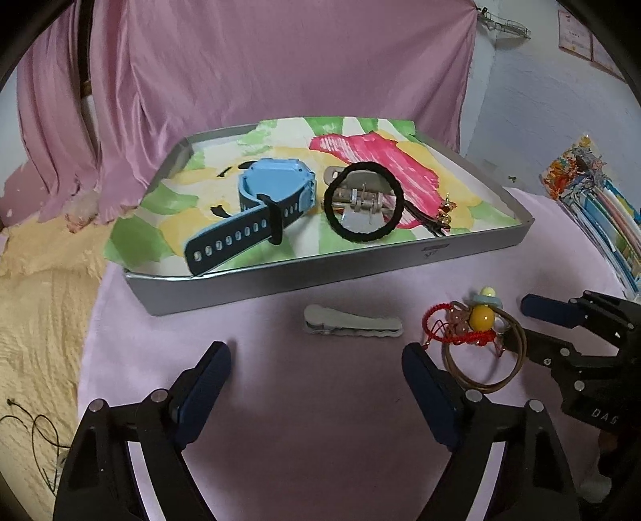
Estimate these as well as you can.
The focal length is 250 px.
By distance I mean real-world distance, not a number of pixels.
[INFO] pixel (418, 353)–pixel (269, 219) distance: 3.8 inches.
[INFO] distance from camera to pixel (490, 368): 4.7 inches.
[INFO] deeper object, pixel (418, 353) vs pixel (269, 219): Pixel (269, 219).
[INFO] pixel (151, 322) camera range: 4.8 inches.
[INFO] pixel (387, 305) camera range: 5.6 inches.
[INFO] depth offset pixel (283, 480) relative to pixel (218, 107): -21.9 inches.
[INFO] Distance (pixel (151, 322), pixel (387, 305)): 5.6 inches.
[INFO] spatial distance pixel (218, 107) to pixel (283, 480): 36.6 inches.
